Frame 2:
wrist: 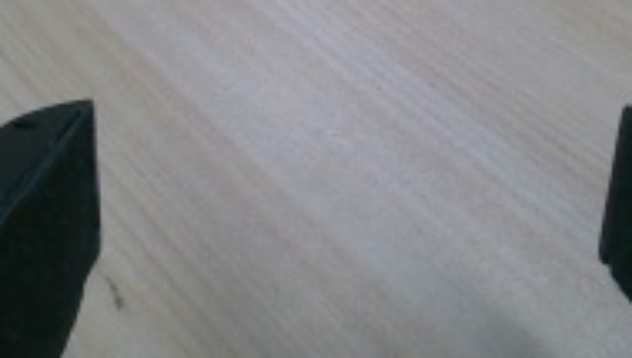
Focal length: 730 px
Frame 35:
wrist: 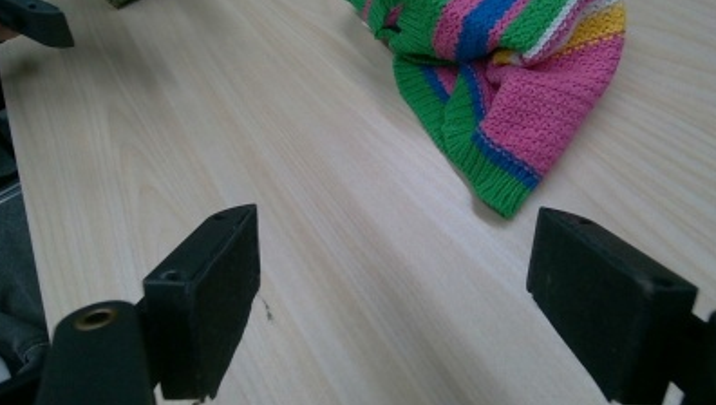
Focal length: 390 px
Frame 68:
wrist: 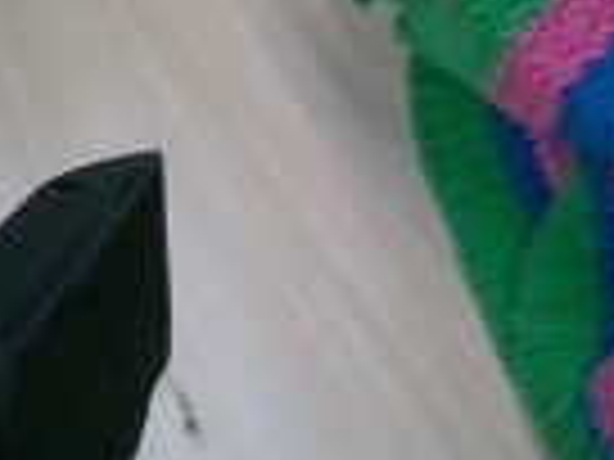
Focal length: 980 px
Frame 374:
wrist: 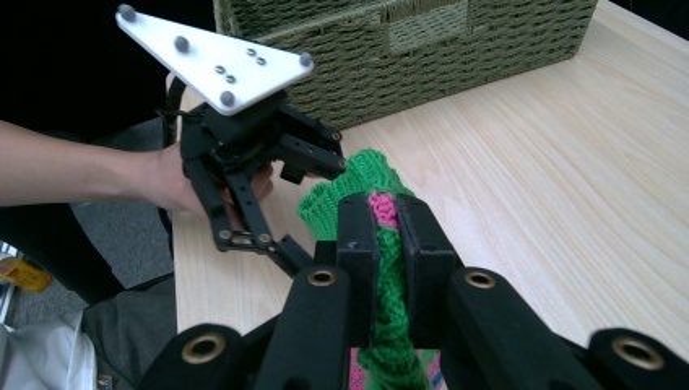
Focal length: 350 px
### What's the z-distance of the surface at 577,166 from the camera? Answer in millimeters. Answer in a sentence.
The distance from the camera to the surface at 577,166 comes out to 320 mm.

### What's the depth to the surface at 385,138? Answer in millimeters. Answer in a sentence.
The distance between the lens and the surface at 385,138 is 375 mm.

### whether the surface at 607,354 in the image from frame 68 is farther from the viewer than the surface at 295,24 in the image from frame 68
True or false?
false

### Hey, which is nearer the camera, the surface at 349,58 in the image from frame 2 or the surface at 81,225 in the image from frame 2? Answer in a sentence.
Comparing how far the surface at 349,58 in the image from frame 2 and the surface at 81,225 in the image from frame 2 are from the camera, the nearer is the surface at 81,225 in the image from frame 2.

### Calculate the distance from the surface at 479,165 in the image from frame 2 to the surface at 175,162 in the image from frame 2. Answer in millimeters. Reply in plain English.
Straight-line distance, the surface at 479,165 in the image from frame 2 to the surface at 175,162 in the image from frame 2: 61 mm.

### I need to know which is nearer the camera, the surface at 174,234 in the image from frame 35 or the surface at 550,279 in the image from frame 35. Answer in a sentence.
Of the surface at 174,234 in the image from frame 35 and the surface at 550,279 in the image from frame 35, the shallower in depth is the surface at 550,279 in the image from frame 35.

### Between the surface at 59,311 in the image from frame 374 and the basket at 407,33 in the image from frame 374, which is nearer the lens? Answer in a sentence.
Comparing how far the basket at 407,33 in the image from frame 374 and the surface at 59,311 in the image from frame 374 are from the camera, the nearer is the basket at 407,33 in the image from frame 374.

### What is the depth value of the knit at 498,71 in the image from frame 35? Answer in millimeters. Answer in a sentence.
The distance between the lens and the knit at 498,71 in the image from frame 35 is 196 mm.

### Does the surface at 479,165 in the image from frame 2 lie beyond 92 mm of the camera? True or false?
true

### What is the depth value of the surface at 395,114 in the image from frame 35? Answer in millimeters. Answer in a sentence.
The range from the camera to the surface at 395,114 in the image from frame 35 is 230 mm.

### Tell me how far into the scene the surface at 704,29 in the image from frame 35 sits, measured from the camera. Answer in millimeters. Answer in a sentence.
Measured from the camera, the surface at 704,29 in the image from frame 35 is 224 mm away.

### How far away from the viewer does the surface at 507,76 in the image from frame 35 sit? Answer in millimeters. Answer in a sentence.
Looking through the camera, the surface at 507,76 in the image from frame 35 is about 185 mm away.

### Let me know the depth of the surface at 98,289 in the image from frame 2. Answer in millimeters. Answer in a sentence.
The camera is separated from the surface at 98,289 in the image from frame 2 by 138 mm.

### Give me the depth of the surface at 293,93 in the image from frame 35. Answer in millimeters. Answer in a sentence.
The estimated depth of the surface at 293,93 in the image from frame 35 from the camera is 253 mm.

